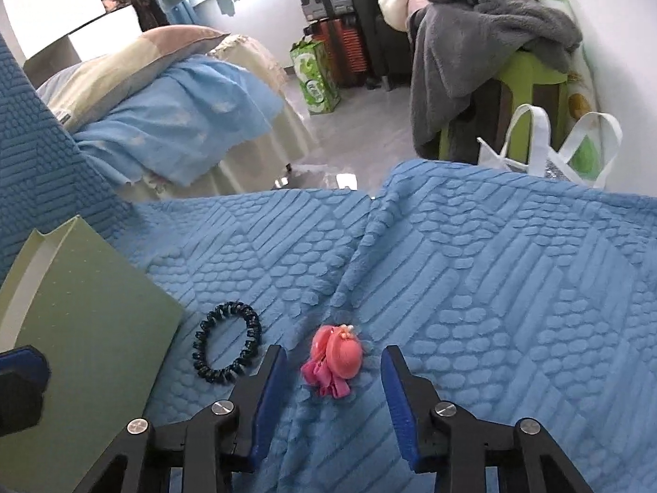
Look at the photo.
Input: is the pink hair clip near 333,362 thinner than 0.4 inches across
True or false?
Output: false
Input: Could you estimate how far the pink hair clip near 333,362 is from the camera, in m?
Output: 0.131 metres
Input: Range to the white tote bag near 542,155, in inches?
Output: 9.8 inches
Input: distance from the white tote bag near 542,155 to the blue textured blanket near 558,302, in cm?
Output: 22.6 centimetres
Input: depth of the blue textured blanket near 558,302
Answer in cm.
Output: 13.2 centimetres
